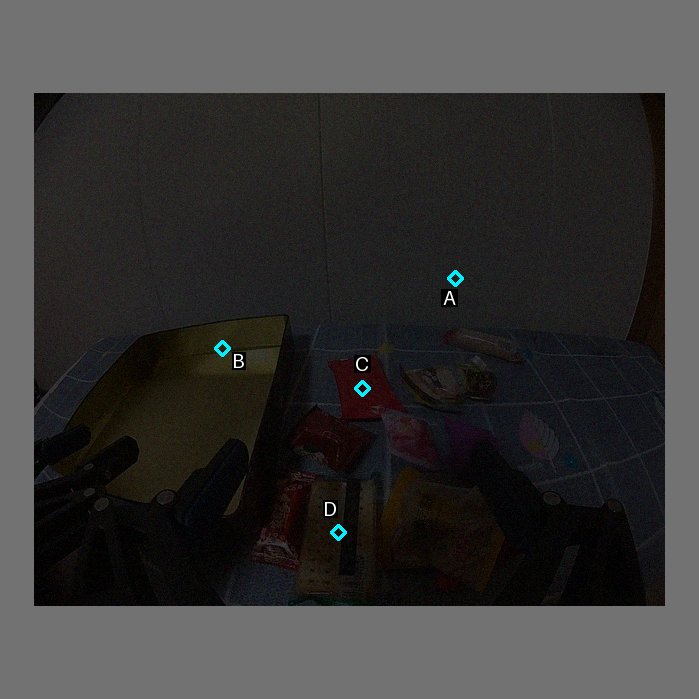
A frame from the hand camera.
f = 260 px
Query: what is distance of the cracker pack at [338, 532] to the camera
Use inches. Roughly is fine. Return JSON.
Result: {"estimate_in": 5}
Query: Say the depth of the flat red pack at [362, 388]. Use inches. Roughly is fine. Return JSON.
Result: {"estimate_in": 10}
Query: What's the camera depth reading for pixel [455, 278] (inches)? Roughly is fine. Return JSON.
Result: {"estimate_in": 16}
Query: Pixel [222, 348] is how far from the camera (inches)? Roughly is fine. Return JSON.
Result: {"estimate_in": 14}
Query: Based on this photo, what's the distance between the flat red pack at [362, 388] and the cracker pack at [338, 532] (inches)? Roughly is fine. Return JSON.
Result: {"estimate_in": 6}
